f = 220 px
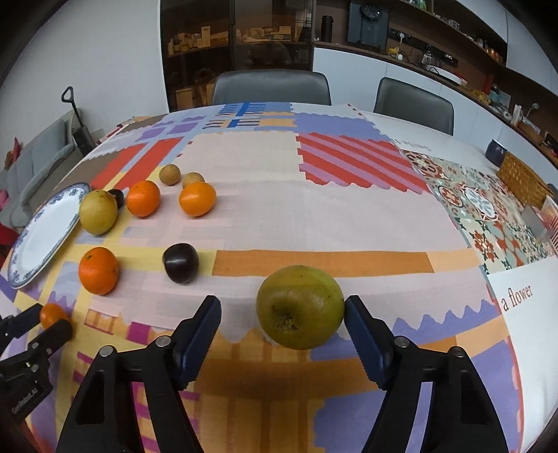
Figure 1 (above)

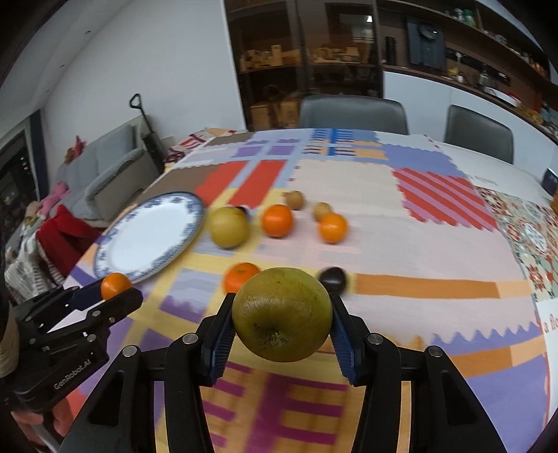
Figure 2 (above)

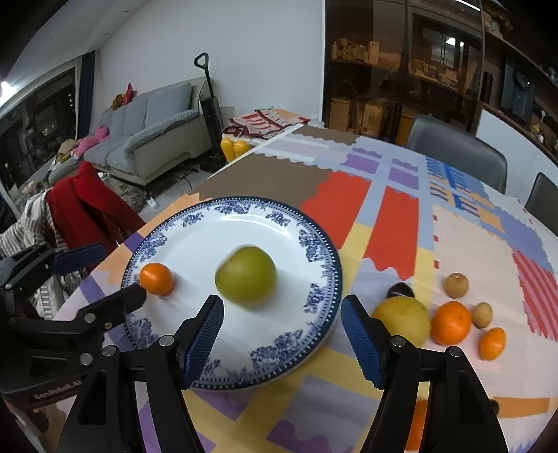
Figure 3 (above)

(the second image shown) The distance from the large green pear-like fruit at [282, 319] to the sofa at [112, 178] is 196.5 cm.
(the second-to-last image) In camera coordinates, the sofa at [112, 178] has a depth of 132.3 cm.
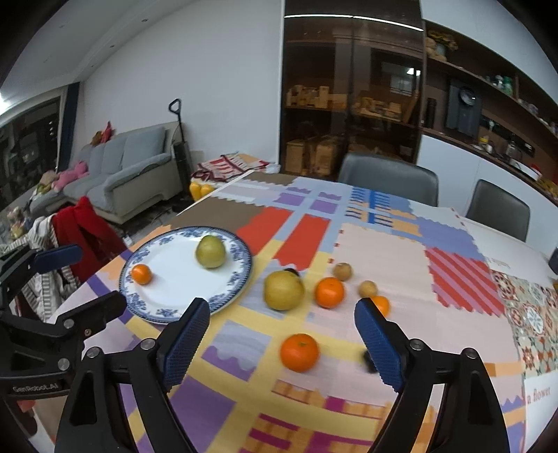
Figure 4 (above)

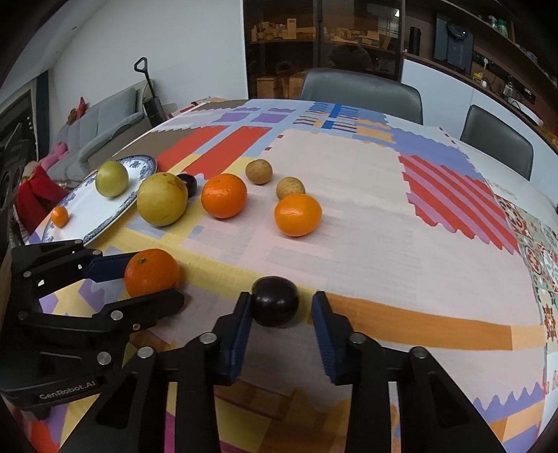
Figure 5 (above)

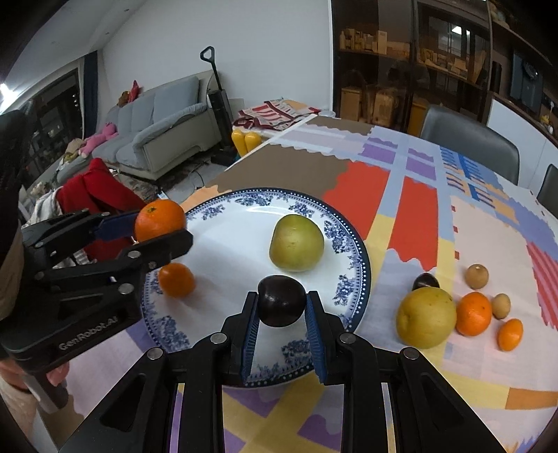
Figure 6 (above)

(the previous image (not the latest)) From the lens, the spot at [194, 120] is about 41.2 cm away.
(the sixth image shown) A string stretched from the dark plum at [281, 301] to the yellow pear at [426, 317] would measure 9.8 cm.
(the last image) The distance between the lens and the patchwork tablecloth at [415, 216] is 23.4 cm.
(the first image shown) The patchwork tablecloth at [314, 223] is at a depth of 19.5 cm.
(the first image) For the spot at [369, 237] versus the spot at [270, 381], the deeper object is the spot at [369, 237].
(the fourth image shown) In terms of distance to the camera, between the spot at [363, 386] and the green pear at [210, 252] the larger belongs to the green pear at [210, 252].
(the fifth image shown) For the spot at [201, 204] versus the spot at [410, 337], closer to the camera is the spot at [410, 337].
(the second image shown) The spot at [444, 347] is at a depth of 13.3 cm.
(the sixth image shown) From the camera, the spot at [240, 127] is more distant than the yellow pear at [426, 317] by 101.4 cm.
